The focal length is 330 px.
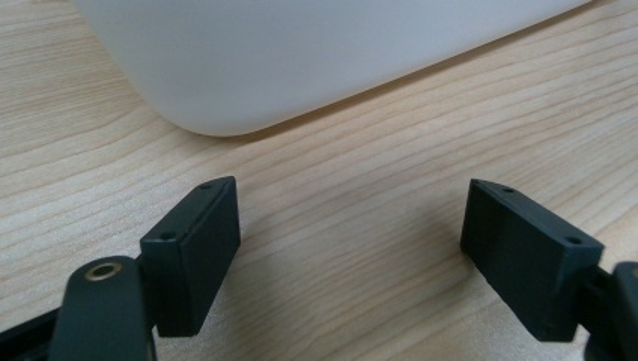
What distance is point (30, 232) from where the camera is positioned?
0.106 metres

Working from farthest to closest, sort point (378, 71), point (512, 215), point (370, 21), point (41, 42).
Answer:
point (41, 42) > point (378, 71) > point (370, 21) > point (512, 215)

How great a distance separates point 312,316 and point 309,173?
4.8cm

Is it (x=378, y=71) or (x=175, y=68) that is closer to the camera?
(x=175, y=68)

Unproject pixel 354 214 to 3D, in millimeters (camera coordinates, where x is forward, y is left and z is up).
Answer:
(111, -12, -11)

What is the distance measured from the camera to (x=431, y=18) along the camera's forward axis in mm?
108

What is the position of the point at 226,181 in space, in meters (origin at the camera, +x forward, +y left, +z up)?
(0.091, 0.026, 0.000)

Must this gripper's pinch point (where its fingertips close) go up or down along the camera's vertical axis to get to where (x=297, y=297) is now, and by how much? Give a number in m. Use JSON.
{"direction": "down", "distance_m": 0.028}

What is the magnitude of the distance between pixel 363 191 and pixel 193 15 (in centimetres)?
7.3

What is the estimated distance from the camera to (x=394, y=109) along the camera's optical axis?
13.3cm

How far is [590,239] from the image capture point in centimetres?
5.7

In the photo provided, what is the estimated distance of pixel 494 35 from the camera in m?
0.134

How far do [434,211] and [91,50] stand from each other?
164 mm

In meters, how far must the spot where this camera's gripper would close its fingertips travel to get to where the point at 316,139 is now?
0.028

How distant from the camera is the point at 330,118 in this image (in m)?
0.130

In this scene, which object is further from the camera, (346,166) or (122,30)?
(346,166)

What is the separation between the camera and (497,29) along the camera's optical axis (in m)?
0.132

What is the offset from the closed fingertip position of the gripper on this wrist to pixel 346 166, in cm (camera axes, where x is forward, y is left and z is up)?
(0.6, -0.1, 1.3)

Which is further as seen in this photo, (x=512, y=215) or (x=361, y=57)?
(x=361, y=57)

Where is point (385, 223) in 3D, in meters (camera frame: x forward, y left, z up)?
(0.110, -0.022, -0.014)

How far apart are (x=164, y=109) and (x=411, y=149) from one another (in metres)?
0.087

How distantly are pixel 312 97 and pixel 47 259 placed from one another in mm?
100

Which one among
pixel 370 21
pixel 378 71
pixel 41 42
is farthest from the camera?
pixel 41 42

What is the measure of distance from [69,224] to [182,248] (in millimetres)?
71

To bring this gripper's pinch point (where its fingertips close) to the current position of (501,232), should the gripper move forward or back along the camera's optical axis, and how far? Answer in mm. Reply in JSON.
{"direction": "back", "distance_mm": 41}

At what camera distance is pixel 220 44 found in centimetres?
8.2

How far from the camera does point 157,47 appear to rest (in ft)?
0.266
